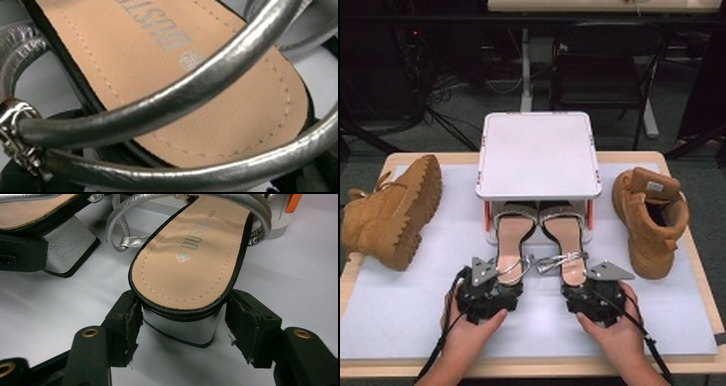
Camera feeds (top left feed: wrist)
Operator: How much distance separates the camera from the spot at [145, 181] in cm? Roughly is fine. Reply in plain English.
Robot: From where the picture was taken, the spot at [145, 181] is about 6 cm away.
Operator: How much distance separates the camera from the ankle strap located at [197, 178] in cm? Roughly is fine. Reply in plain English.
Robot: From where the picture was taken, the ankle strap located at [197, 178] is about 6 cm away.
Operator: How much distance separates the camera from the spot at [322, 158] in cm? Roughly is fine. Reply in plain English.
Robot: From where the picture was taken, the spot at [322, 158] is about 8 cm away.
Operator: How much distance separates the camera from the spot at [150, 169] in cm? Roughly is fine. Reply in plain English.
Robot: From where the picture was taken, the spot at [150, 169] is about 6 cm away.
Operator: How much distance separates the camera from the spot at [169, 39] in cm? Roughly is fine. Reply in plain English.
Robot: From where the picture was taken, the spot at [169, 39] is about 9 cm away.
